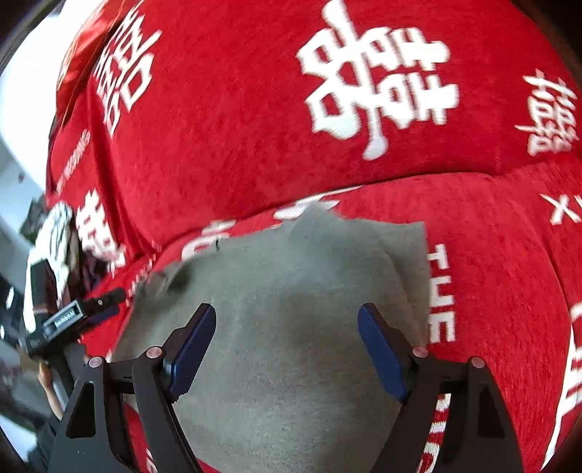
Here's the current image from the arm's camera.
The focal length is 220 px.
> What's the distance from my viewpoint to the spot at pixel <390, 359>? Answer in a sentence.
The camera is separated from the spot at pixel <390, 359> by 7.3 cm.
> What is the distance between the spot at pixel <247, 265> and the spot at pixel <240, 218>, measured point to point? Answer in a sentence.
The actual distance between the spot at pixel <247, 265> and the spot at pixel <240, 218> is close to 14.8 cm.
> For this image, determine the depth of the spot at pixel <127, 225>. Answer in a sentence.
The depth at the spot at pixel <127, 225> is 49.2 cm.
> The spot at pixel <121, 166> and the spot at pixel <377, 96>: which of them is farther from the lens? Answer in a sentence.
Comparing how far the spot at pixel <121, 166> and the spot at pixel <377, 96> are from the camera, the farther is the spot at pixel <121, 166>.
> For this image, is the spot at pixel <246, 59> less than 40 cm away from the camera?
yes
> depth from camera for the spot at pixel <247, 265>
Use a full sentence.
The distance between the camera and the spot at pixel <247, 265> comes out to 27.2 cm.
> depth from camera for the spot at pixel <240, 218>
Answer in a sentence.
Relative to the camera, the spot at pixel <240, 218> sits at a depth of 39.6 cm.
